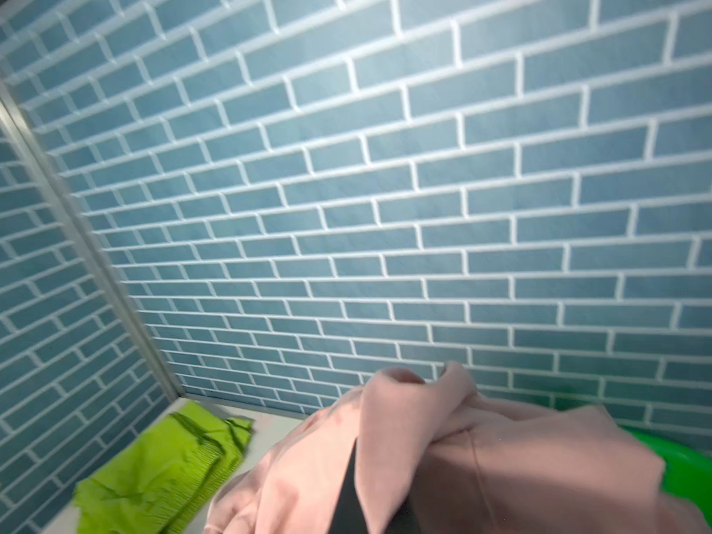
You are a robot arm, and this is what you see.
1. Which object lies further away from the lens, the spot at pixel (71,101) or the spot at pixel (447,276)?
The spot at pixel (71,101)
2. Camera distance of the spot at pixel (40,312) (mm)?
667 mm
3. For this image, determine the depth of the spot at pixel (650,60). Use mm.
298 mm
4. Along the viewing direction, how far away is the spot at pixel (419,42) (mm)?
358 mm
